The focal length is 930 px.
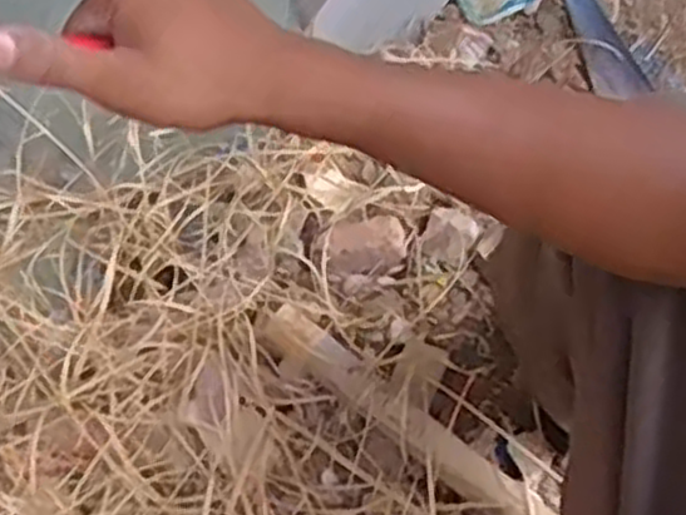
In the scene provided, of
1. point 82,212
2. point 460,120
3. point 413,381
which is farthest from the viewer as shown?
point 82,212

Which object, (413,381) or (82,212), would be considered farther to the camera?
(82,212)

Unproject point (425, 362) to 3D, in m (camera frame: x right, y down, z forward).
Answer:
(0.076, 0.096, 0.857)

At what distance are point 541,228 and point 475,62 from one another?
2.348ft

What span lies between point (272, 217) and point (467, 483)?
344 millimetres

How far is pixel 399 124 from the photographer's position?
0.420m

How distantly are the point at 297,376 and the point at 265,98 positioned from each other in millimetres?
533

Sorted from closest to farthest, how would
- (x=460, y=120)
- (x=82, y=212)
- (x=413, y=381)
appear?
(x=460, y=120), (x=413, y=381), (x=82, y=212)

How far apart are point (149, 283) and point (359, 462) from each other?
11.43 inches

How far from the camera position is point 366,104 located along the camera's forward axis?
0.416 m

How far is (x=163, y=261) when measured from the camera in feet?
3.205

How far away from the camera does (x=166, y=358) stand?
0.909 metres

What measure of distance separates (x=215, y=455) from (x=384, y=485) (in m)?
0.158

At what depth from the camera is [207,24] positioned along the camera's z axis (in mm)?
414

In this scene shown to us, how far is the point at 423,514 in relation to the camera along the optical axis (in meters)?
0.853

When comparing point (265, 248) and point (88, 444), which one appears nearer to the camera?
point (88, 444)

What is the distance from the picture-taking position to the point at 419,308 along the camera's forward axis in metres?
0.947

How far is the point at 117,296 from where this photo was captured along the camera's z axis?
0.981 metres

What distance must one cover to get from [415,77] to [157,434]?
1.878 feet

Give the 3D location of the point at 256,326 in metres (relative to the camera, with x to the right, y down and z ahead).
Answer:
(-0.083, 0.066, 0.906)

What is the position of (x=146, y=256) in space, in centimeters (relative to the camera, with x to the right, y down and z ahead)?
(-20.5, -0.2, 98.0)

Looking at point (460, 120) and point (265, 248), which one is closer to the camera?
point (460, 120)

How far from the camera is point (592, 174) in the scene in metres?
0.411
